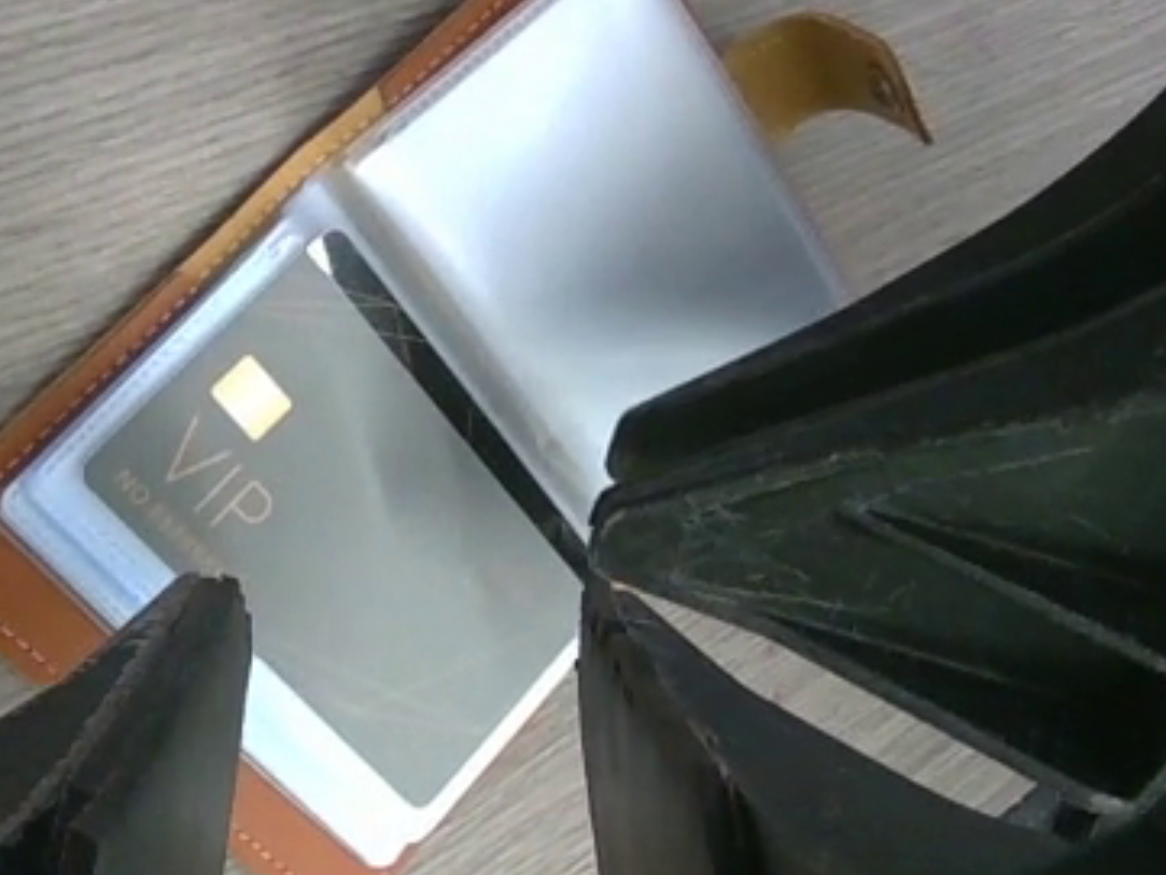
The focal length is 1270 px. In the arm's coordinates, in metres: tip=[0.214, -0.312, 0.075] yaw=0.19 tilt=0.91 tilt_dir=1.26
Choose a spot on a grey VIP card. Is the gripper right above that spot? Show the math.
Grey VIP card: at (285, 466)
Spot straight below the gripper: (233, 548)
Offset right in the image ≈ 0.008 m
Offset up in the image ≈ 0.012 m
Image right, in the arm's axes = (cos(yaw), sin(yaw)) = (cos(0.19), sin(0.19)) = (0.982, 0.189)
Image up, in the arm's axes = (-sin(yaw), cos(yaw)) = (-0.189, 0.982)
Move = offset right · image right + offset up · image up = 0.008 · (0.982, 0.189) + 0.012 · (-0.189, 0.982) = (0.006, 0.013) m
New position = tip + move = (0.214, -0.312) + (0.006, 0.013) = (0.220, -0.299) m
Length of the move = √(0.006² + 0.013²) = 0.014 m
Lined up (within 0.02 m)? 0.014 < 0.02, so yes
